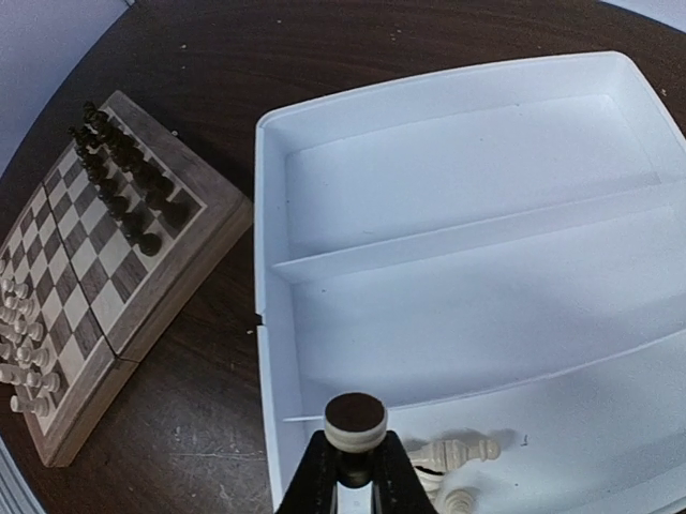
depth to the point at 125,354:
0.21 m
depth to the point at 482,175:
0.21 m
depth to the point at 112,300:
0.22 m
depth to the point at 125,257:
0.23 m
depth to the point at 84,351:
0.22 m
